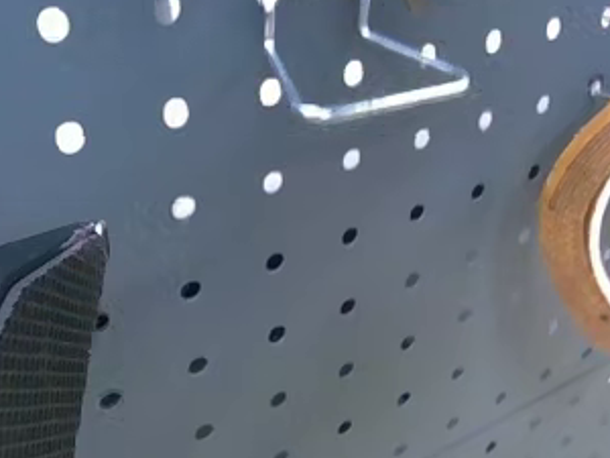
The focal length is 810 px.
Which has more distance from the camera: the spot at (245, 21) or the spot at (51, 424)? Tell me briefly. Farther: the spot at (245, 21)
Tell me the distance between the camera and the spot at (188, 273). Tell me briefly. Around 198 mm.
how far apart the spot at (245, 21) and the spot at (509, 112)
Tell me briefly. ~94 mm
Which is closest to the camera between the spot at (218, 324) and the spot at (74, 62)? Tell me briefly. The spot at (74, 62) sits closer.
